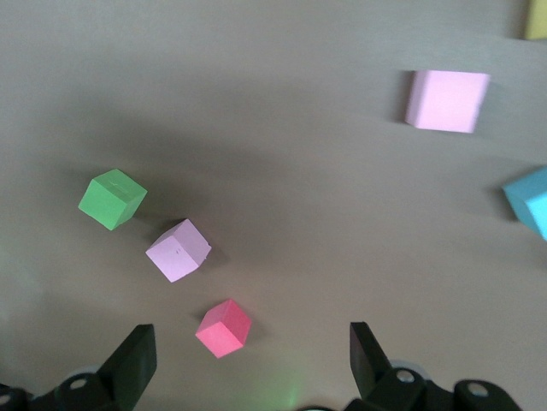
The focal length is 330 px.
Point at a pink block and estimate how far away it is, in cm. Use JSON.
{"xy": [447, 98], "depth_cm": 35.7}
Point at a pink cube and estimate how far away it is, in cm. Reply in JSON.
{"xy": [179, 252], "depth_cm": 48.2}
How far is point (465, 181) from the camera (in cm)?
44.1
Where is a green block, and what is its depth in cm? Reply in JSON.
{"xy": [113, 197], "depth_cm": 46.1}
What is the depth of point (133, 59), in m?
0.457
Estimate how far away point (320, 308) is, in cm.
55.5
